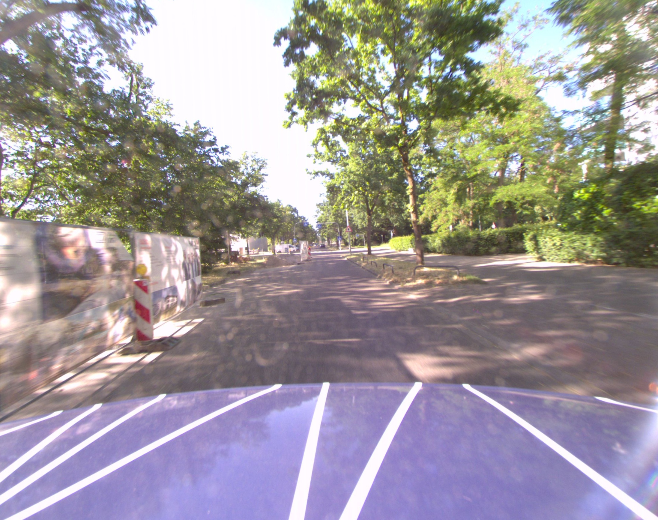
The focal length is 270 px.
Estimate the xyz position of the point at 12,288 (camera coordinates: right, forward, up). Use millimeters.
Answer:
(-3031, 2600, -266)

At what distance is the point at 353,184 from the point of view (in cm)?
1767

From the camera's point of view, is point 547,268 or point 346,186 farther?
point 346,186

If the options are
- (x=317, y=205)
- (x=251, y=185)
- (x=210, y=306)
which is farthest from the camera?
(x=317, y=205)

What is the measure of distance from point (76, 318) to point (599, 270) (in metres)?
13.1

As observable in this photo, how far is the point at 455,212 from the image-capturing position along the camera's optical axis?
2901 centimetres

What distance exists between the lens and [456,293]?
789 centimetres

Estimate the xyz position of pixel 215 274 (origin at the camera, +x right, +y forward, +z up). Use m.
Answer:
(-7.26, 17.49, -0.92)

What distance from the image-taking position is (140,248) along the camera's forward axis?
15.9 feet

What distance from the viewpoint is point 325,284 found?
11.4 m

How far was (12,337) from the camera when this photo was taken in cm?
259

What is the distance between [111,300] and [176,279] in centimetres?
193

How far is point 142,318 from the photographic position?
14.7 feet

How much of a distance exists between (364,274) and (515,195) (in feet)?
39.0

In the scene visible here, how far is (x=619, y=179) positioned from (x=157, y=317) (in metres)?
13.4

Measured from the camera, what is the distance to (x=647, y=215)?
25.0 ft

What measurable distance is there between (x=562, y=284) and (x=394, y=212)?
163ft

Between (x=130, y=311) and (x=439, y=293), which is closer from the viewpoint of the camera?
(x=130, y=311)

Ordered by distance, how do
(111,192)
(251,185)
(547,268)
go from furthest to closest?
(251,185)
(111,192)
(547,268)

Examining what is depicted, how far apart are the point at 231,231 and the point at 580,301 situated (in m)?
20.1

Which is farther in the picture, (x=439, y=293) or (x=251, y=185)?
(x=251, y=185)

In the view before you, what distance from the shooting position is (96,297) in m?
3.76

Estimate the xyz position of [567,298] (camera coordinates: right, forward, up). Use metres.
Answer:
(5.31, 6.19, -0.85)
